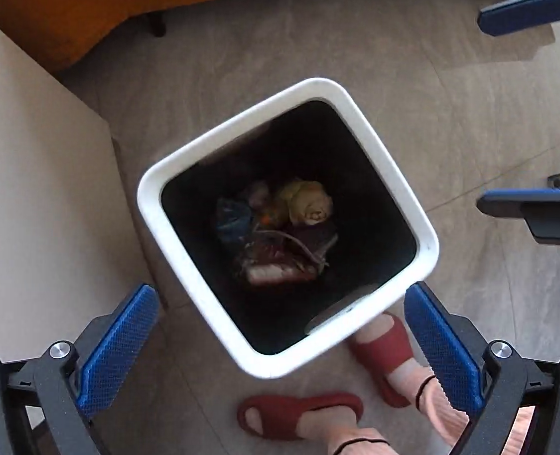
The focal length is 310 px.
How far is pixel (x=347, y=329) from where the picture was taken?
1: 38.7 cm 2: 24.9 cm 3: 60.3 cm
2: 24.9 cm
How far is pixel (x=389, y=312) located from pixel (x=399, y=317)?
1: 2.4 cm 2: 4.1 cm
1: 2.4 cm
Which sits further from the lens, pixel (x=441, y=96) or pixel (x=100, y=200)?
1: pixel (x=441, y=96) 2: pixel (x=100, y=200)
1: pixel (x=441, y=96)
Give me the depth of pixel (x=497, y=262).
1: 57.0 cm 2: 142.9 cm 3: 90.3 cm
1: 57.0 cm
